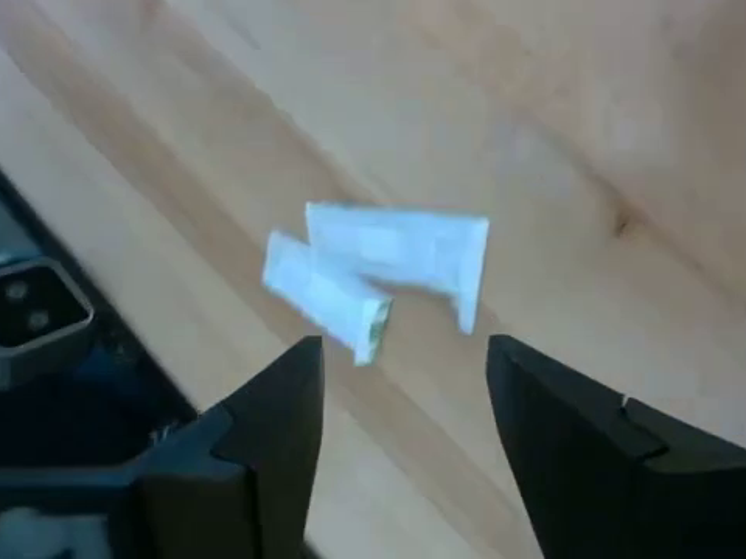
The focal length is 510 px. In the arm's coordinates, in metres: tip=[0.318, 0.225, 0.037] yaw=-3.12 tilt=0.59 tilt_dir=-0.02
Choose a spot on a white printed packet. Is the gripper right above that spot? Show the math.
White printed packet: pixel (418, 249)
Where the gripper would land: (493, 302)
Error right in the picture ≈ -0.023 m
Error up in the picture ≈ 0.012 m
Picture right, in the arm's axes = (cos(yaw), sin(yaw)) = (cos(-3.12), sin(-3.12)) = (-1.000, -0.022)
Picture up, in the arm's axes = (-sin(yaw), cos(yaw)) = (0.022, -1.000)
Move = error right × picture right + error up × picture up = -0.023 × (-1.000, -0.022) + 0.012 × (0.022, -1.000) = (0.023, -0.011) m
Target = tip + move = (0.318, 0.225) + (0.023, -0.011) = (0.341, 0.214) m
Length of the move = √(0.023² + (-0.011)²) = 0.025 m
Lined up (within 0.02 m)? 0.025 ≥ 0.02, so no
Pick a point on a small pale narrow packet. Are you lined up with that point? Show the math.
Small pale narrow packet: pixel (328, 292)
Where the gripper would land: (493, 302)
Error right in the picture ≈ -0.056 m
Error up in the picture ≈ -0.008 m
Picture right, in the arm's axes = (cos(yaw), sin(yaw)) = (cos(-3.12), sin(-3.12)) = (-1.000, -0.022)
Picture up, in the arm's axes = (-sin(yaw), cos(yaw)) = (0.022, -1.000)
Move = error right × picture right + error up × picture up = -0.056 × (-1.000, -0.022) + (-0.008) × (0.022, -1.000) = (0.056, 0.009) m
Target = tip + move = (0.318, 0.225) + (0.056, 0.009) = (0.374, 0.234) m
Length of the move = √(0.056² + 0.009²) = 0.057 m
Lined up (within 0.02 m)? 0.057 ≥ 0.02, so no
